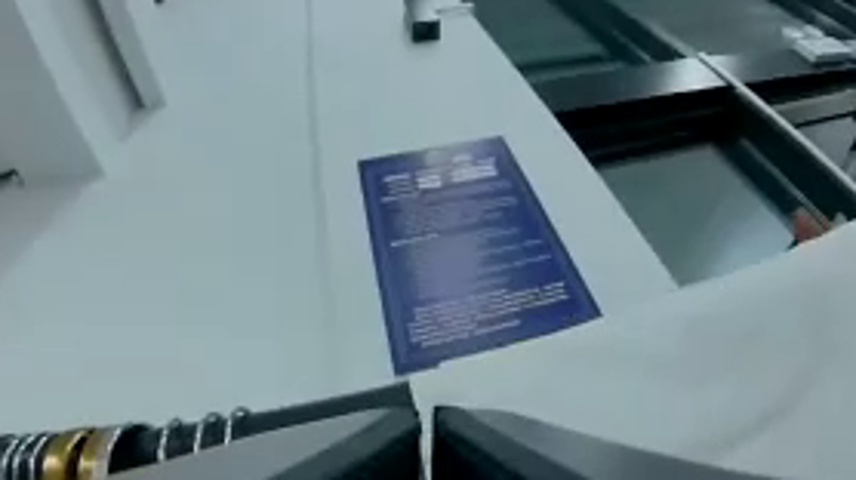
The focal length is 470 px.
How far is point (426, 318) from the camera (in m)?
0.640
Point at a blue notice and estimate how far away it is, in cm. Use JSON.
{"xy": [472, 266], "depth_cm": 70.2}
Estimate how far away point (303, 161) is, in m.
0.943
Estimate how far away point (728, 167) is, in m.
1.540
